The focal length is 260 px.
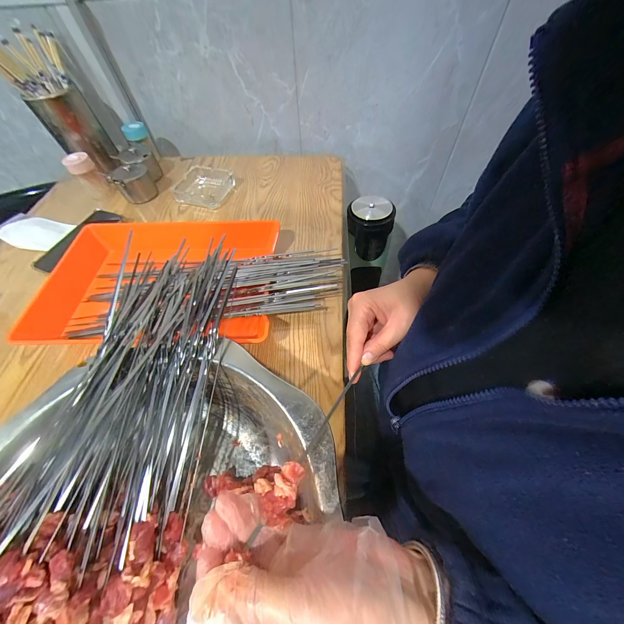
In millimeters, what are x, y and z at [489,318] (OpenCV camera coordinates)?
(129, 5, 191)

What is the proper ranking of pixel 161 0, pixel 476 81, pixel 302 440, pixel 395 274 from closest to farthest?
pixel 302 440
pixel 161 0
pixel 476 81
pixel 395 274

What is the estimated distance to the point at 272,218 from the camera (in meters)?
0.549

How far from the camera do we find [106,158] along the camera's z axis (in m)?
0.602

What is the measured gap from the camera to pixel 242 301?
40.0 centimetres

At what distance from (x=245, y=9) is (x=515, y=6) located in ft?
1.668

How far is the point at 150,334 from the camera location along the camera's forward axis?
0.987ft

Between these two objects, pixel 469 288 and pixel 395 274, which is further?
pixel 395 274

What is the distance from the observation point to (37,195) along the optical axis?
1.991ft

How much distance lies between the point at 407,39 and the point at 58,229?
0.816 metres

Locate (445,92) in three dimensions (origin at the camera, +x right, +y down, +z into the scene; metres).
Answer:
(0.314, -0.517, 0.618)

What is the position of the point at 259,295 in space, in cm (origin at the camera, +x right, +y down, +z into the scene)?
(-8.0, -2.5, 40.3)

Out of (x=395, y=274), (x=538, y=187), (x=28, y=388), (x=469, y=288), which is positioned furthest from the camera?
(x=395, y=274)

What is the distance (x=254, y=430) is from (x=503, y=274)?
0.294m

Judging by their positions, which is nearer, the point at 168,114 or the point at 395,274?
the point at 168,114

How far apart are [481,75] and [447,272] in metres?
0.652

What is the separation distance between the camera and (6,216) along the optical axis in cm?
58.9

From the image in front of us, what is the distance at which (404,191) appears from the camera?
0.802 m

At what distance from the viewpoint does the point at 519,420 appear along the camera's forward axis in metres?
0.162

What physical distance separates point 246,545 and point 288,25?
34.19 inches

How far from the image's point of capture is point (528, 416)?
0.158 m

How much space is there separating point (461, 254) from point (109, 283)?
20.47 inches

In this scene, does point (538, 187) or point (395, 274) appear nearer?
point (538, 187)
